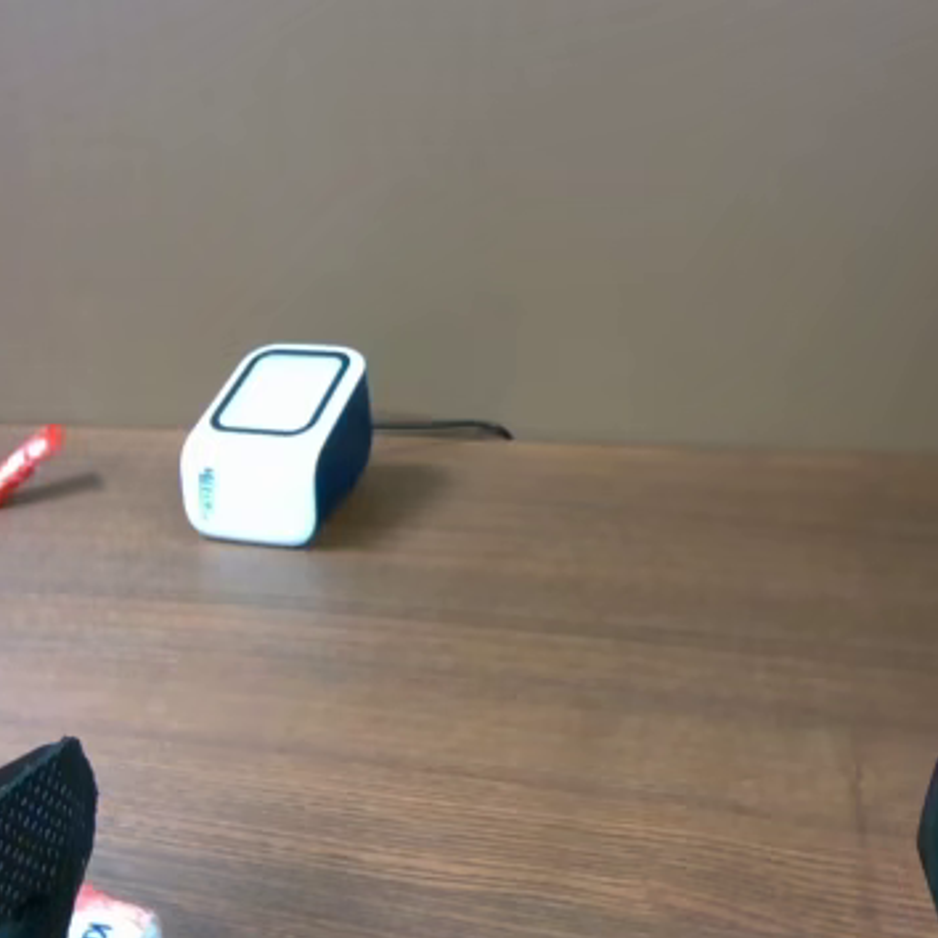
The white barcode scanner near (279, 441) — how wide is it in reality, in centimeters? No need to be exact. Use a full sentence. To fit around the white barcode scanner near (279, 441), the fingers should spread 11 centimeters.
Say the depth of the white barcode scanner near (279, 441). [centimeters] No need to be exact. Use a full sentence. Relative to the camera, the white barcode scanner near (279, 441) sits at a depth of 50 centimeters.
